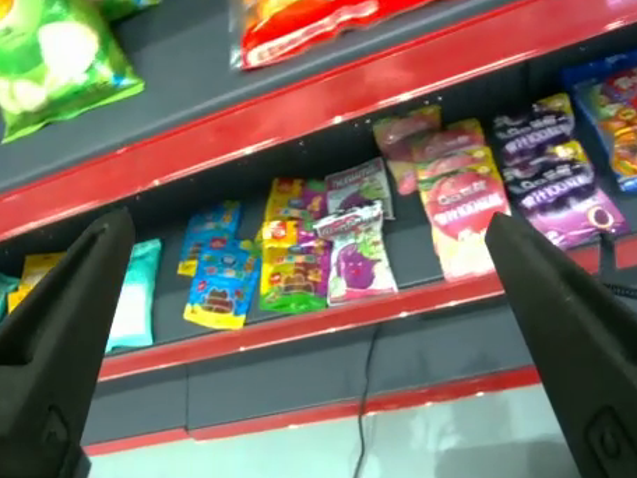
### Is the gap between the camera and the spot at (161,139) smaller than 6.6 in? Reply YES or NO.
NO

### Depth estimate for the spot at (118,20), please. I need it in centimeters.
It's about 51.2 cm away.

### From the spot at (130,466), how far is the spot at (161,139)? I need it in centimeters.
Estimated: 106.4 cm.

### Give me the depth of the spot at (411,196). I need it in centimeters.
Close to 76.1 cm.

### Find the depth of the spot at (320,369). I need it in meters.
It's 1.049 m away.

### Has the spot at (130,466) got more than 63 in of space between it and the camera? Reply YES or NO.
NO

